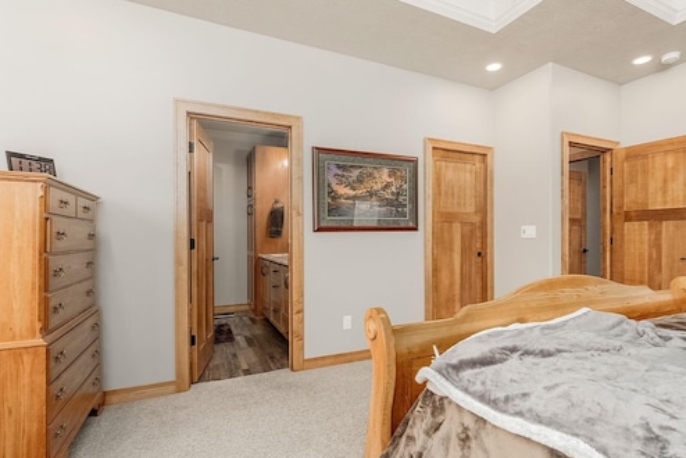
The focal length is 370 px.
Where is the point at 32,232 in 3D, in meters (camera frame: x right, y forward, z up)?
(-1.25, 1.65, -0.02)

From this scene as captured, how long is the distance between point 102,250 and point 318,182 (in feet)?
5.14

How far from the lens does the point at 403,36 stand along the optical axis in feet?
9.53

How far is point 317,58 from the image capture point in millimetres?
3171

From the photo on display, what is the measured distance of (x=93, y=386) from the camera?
2.29 metres

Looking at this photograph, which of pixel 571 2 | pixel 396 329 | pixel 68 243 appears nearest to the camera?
pixel 396 329

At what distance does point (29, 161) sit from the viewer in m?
2.34

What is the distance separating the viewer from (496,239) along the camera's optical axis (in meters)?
3.73

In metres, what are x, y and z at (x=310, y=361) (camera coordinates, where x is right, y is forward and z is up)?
(-0.25, 3.05, -1.09)

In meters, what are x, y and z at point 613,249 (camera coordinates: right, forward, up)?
(2.78, 3.51, -0.21)

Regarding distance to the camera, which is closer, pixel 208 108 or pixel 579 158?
pixel 208 108

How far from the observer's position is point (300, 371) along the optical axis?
301cm

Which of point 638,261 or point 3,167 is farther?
point 638,261

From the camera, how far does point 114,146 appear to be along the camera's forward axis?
2.64 metres

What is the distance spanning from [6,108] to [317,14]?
6.58 feet

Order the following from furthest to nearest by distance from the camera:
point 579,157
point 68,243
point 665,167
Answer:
point 579,157 → point 665,167 → point 68,243

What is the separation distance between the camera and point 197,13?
2.78 metres

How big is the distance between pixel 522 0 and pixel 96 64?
2.89 m

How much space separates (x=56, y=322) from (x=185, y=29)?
212 centimetres

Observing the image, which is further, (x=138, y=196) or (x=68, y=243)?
(x=138, y=196)

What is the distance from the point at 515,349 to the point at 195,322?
2.46m

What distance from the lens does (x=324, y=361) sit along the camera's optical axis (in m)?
3.09

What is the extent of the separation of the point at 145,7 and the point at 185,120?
780 millimetres
